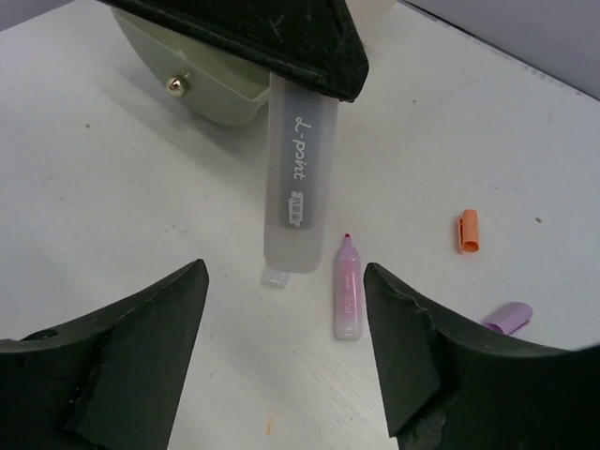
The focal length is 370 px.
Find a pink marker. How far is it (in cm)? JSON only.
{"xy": [347, 292], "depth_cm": 33.7}
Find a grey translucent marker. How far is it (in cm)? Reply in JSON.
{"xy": [300, 179], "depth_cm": 13.0}
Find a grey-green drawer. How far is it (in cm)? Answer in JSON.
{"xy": [202, 76], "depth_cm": 36.8}
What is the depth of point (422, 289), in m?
0.352
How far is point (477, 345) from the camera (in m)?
0.069
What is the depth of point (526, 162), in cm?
43.1
